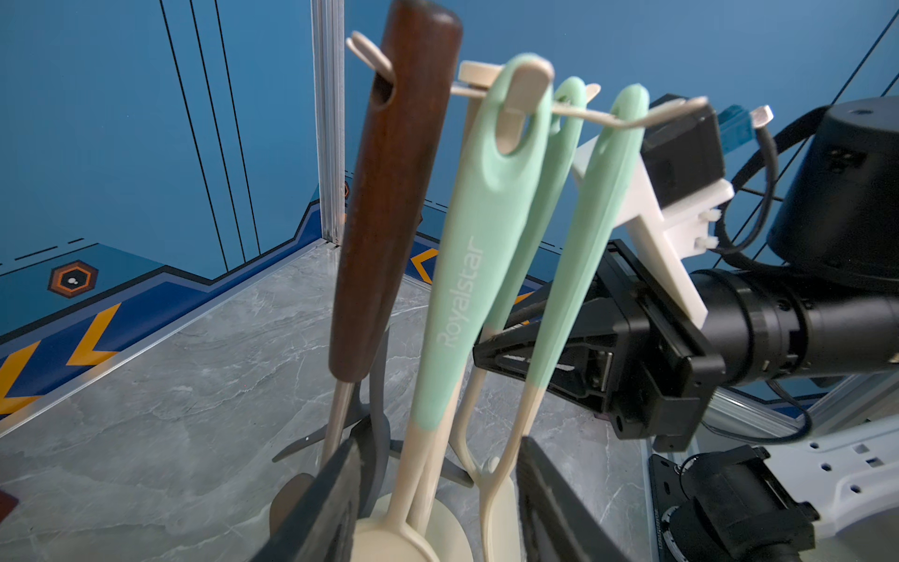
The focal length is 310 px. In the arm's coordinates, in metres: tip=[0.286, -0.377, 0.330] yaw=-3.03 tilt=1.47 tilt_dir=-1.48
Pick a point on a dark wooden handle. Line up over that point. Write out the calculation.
Dark wooden handle: pixel (423, 32)
Spot straight below the gripper: below the picture
Gap right in the picture ≈ -0.020 m
Gap up in the picture ≈ 0.027 m
Picture right, in the arm's axes = (cos(yaw), sin(yaw)) = (cos(-3.03), sin(-3.03)) = (-0.994, -0.111)
Picture up, in the arm's axes = (-sin(yaw), cos(yaw)) = (0.111, -0.994)
Move = gap right × picture right + gap up × picture up = -0.020 × (-0.994, -0.111) + 0.027 × (0.111, -0.994) = (0.023, -0.025) m
New position = tip + move = (0.286, -0.377) + (0.023, -0.025) = (0.309, -0.402) m
Distance to move = √(0.023² + (-0.025)²) = 0.034 m
Lined up to begin with (within 0.02 m)? 0.034 ≥ 0.02, so no
